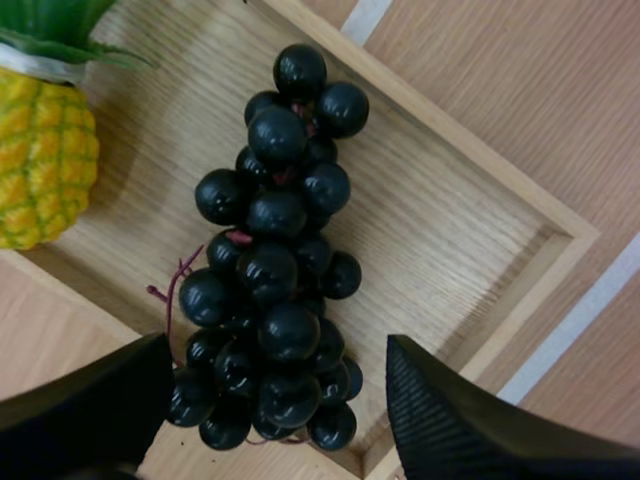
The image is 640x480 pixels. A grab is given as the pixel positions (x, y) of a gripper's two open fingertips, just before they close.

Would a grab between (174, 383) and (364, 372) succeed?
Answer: Yes

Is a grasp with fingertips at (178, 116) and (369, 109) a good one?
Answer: No

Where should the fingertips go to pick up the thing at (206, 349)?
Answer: [[162, 290], [363, 299]]

